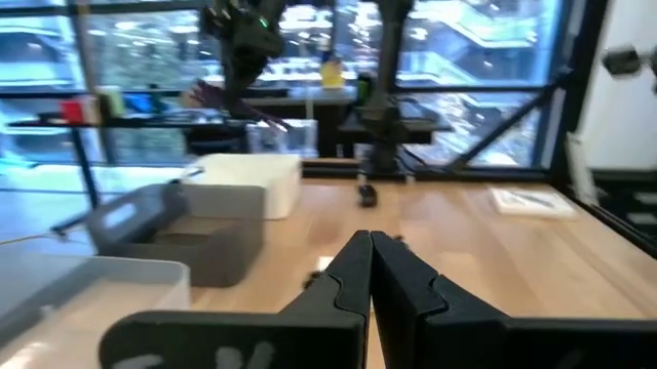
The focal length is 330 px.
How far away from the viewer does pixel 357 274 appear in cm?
7.3

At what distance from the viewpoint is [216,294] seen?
1.255 feet

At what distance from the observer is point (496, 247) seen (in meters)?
0.47

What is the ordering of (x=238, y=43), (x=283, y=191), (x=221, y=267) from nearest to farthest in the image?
(x=221, y=267) → (x=238, y=43) → (x=283, y=191)

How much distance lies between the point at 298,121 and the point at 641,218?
35.28 inches

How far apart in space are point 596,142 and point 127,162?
14.104ft

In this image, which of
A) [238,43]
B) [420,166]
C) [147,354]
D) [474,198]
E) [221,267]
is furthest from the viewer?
[420,166]

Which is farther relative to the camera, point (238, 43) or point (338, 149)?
point (338, 149)

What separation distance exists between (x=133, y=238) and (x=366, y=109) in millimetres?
498

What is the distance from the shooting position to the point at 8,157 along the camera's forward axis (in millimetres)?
3668

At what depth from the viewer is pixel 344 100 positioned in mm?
1045

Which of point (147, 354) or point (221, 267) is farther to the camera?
point (221, 267)

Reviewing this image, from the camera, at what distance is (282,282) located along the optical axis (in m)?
0.40

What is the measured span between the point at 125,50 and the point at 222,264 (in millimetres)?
3628

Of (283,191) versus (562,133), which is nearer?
(283,191)

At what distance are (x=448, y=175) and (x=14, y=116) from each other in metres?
4.69

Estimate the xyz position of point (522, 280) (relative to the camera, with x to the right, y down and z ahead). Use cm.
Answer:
(22.9, 11.1, 39.7)

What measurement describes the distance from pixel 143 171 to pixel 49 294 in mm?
3616

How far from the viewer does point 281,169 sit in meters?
0.66

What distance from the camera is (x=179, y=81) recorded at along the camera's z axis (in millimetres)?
3261

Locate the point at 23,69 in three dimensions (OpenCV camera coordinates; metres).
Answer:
(-3.119, -1.206, 3.330)

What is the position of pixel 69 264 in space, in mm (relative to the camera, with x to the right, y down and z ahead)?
(-253, 74, 318)

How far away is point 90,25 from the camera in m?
3.11
